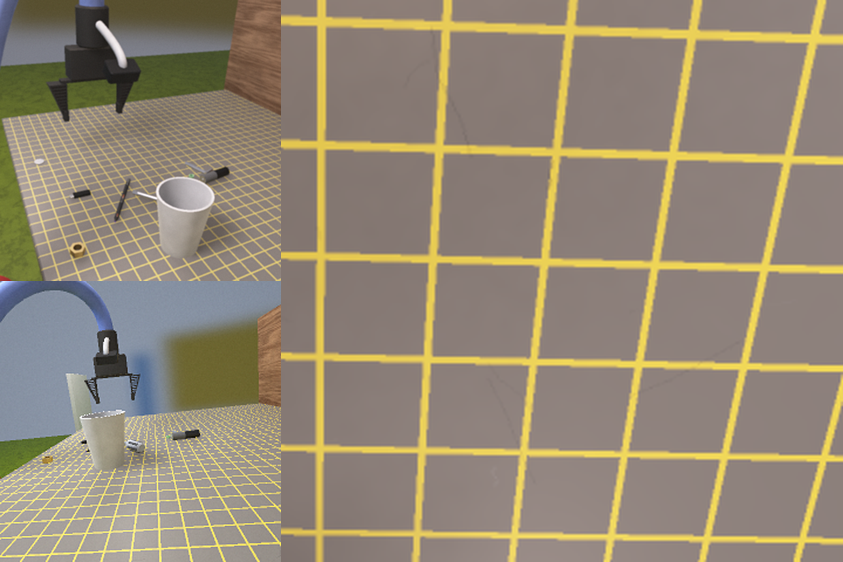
Let me know the depth of the point at (376, 407). Roughly is fine. Approximately 23 cm.
How far is the point at (625, 67) from me, looking through this camera? Roughly is fine. Approximately 21 cm.
What's the distance to the point at (525, 261) from the camera position? Roughly is fine. Approximately 22 cm.
Which is the closer of the two, the point at (818, 22) or the point at (769, 530)? The point at (818, 22).
Tell me if the point at (376, 73) is nearer to the camera than 14 cm. Return a boolean. False
Need depth of the point at (474, 377) from the camera. Roughly is fine. Approximately 23 cm.
If I drew a straight line from the point at (376, 73) to the point at (769, 530), how long would it be? Roughly is fine. Approximately 15 cm.
Q: distance between the point at (818, 22) and the point at (376, 407)? Roughly is fine. Approximately 12 cm.
